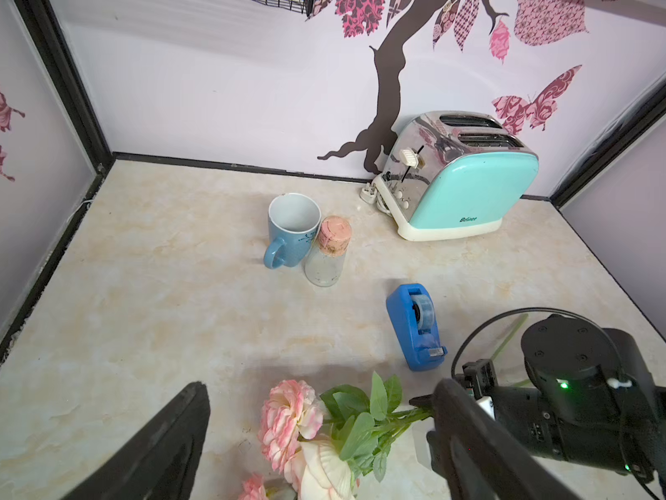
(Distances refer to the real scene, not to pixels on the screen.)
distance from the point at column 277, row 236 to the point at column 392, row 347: 24 cm
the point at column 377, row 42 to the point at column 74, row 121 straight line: 57 cm
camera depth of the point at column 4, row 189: 36 cm
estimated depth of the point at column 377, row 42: 50 cm
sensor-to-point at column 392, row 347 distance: 46 cm
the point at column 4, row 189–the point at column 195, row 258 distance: 26 cm
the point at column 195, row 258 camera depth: 46 cm
